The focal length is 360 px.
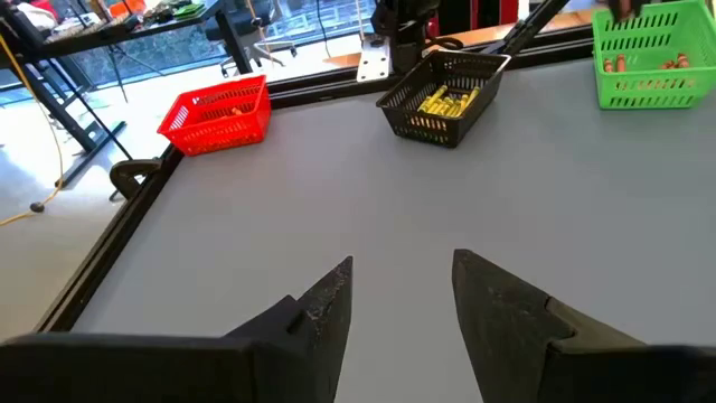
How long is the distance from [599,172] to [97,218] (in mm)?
2359

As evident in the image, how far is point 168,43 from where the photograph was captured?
312.4 centimetres

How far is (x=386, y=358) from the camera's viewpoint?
275 mm

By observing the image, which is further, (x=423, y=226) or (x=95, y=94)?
(x=95, y=94)

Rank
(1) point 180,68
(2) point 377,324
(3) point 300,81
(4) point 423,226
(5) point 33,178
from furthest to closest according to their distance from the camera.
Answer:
(1) point 180,68 > (5) point 33,178 > (3) point 300,81 > (4) point 423,226 > (2) point 377,324

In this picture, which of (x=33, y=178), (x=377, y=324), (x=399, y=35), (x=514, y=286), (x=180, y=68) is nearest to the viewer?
(x=514, y=286)

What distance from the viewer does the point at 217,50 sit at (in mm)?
3156

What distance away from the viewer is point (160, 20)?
5.405 ft

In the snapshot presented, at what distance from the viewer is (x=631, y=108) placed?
41.5 cm

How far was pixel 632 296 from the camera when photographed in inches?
10.61

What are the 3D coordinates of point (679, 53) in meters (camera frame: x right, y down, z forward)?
(0.398, -0.190, 0.448)

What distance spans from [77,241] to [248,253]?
2.035 meters

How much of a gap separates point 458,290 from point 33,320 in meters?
2.113

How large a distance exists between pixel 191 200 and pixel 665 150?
0.544 meters

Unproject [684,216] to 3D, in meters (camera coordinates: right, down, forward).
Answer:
(0.277, 0.010, 0.307)

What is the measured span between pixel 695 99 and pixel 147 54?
3.794 meters

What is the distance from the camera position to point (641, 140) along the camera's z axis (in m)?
0.382

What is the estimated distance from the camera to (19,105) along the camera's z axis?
3.393m

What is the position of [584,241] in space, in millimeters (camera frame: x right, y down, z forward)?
(193, 31, 310)

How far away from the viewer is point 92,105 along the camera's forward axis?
10.345ft

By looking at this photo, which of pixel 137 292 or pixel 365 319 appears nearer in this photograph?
pixel 365 319

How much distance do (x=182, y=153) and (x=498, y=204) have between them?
1.517 ft

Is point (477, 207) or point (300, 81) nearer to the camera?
point (477, 207)
